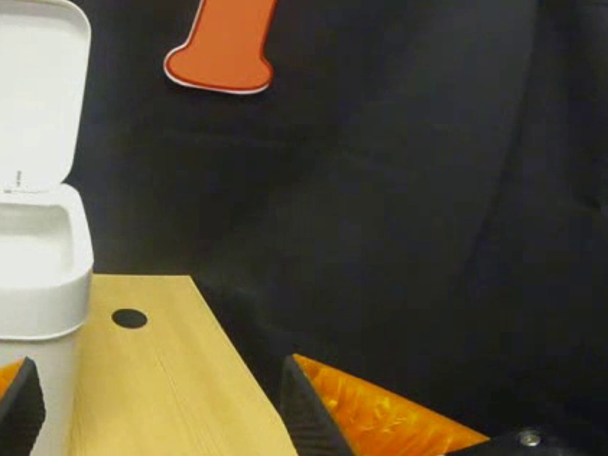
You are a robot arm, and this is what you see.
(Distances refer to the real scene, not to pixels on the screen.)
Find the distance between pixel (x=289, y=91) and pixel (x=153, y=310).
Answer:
Approximately 42.5 centimetres.
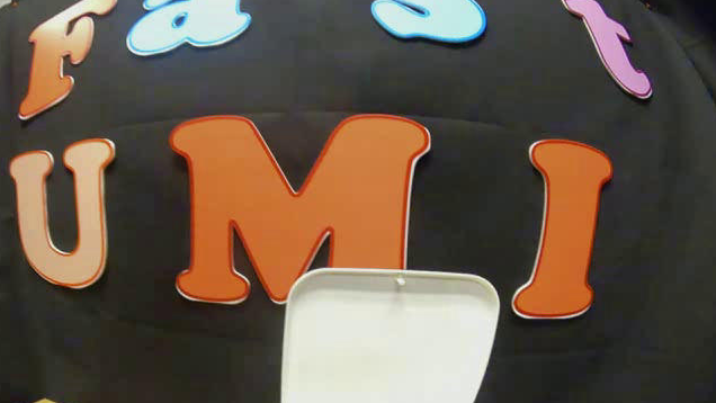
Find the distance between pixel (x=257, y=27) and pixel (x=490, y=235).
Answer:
Approximately 45.3 centimetres.
